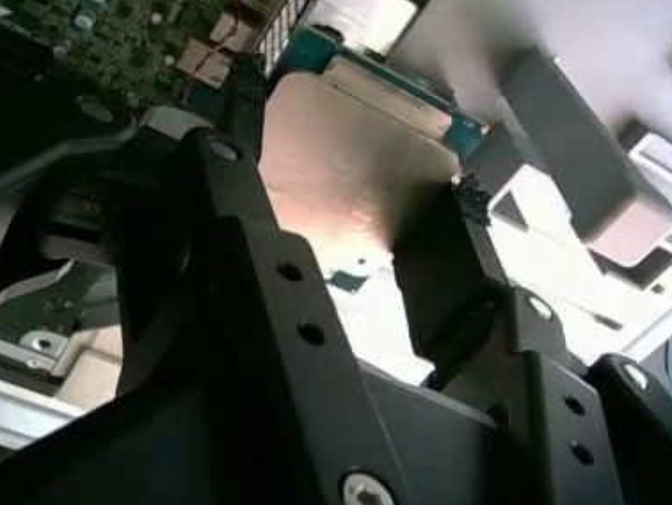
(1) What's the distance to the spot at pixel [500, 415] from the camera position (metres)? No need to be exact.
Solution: 0.10 m
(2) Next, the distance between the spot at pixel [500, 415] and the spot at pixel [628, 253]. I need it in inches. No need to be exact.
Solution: 8 in
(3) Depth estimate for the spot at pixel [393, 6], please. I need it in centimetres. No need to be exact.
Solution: 36 cm
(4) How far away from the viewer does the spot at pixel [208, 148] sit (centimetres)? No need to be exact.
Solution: 11 cm
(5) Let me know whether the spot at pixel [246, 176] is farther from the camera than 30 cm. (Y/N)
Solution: N
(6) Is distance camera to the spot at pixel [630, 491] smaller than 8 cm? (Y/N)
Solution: N
